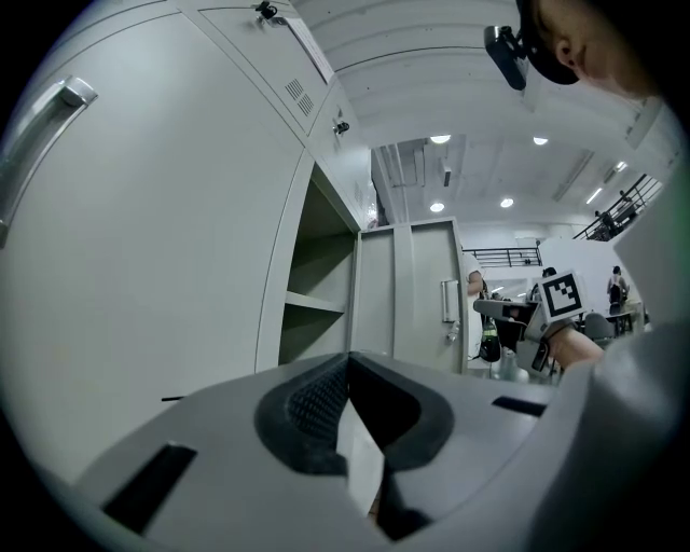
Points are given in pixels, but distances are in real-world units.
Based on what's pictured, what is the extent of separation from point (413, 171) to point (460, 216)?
2.385 metres

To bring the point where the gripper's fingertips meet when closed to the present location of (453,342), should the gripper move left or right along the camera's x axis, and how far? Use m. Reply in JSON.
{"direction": "right", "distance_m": 0.214}

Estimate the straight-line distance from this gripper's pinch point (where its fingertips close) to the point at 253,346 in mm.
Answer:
99

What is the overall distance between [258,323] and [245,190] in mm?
128

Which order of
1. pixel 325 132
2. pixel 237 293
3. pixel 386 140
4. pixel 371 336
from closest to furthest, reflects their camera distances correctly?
pixel 237 293
pixel 325 132
pixel 371 336
pixel 386 140

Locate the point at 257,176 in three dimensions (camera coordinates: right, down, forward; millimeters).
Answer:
(-91, -103, 138)

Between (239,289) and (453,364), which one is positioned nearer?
(239,289)

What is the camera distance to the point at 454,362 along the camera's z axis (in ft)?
0.913

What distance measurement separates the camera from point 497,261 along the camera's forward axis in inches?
185.19

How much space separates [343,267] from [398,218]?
21.447ft

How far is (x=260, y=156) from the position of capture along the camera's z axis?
5.46 inches

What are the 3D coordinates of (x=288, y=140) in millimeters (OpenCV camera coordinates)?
(-79, -185, 175)

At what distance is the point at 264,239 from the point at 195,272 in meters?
0.074

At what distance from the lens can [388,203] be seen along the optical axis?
5154 mm

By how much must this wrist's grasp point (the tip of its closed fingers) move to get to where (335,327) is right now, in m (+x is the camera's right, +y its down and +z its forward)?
(-0.038, 0.086, 0.329)

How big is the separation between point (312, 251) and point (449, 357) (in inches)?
19.49

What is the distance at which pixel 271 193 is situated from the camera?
0.157 metres

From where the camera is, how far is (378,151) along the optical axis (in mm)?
3547

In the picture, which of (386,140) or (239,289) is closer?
(239,289)

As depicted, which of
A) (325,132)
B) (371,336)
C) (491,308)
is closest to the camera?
(491,308)

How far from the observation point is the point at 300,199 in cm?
20.3

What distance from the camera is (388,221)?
6170 millimetres

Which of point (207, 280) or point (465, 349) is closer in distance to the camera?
point (207, 280)

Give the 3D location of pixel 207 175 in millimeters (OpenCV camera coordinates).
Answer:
(-111, -82, 93)

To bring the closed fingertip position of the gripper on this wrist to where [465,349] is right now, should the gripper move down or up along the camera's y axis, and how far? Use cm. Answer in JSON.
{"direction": "down", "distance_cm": 9.5}

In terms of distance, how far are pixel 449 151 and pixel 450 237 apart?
16.557 feet

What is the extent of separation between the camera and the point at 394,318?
0.360 metres
